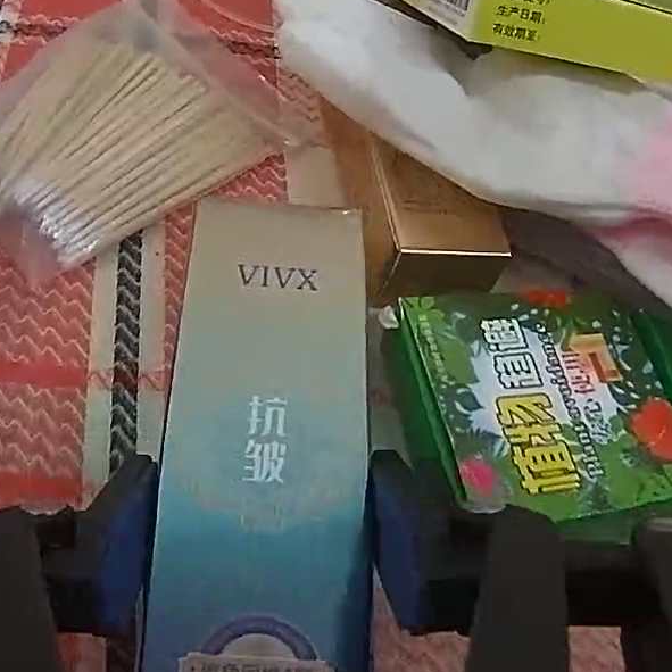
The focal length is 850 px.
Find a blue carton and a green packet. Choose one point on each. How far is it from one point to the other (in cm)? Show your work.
Blue carton: pixel (258, 577), depth ≈ 12.2 cm
Green packet: pixel (542, 407), depth ≈ 17.6 cm
Offset in the image plane ≈ 6.4 cm
Depth offset = 17.6 - 12.2 = 5.4 cm
Distance = √(offset in the image plane² + depth offset²) = √(6.4² + 5.4²) = 8.4 cm
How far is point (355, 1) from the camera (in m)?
0.222
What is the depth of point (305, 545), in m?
0.125
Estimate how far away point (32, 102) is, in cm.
22.4
